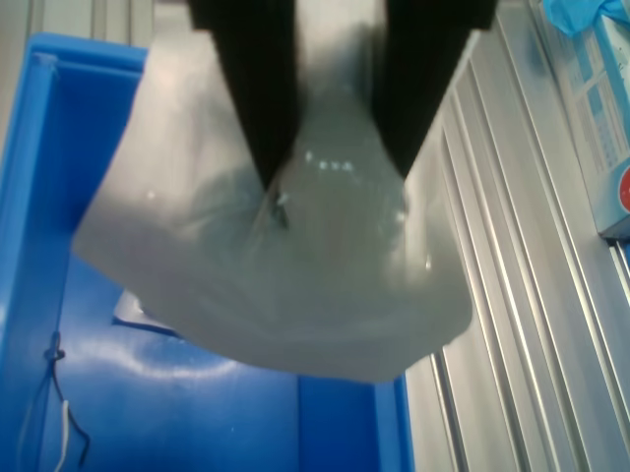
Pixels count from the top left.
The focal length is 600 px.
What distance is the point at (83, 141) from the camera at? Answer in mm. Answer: Approx. 293mm
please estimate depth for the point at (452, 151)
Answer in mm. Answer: Approx. 449mm
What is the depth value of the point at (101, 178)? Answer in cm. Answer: Approx. 32.5cm
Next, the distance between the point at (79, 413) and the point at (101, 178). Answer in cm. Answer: Approx. 12.2cm
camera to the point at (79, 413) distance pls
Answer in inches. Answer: Approx. 11.9in
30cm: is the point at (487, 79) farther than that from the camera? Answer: Yes
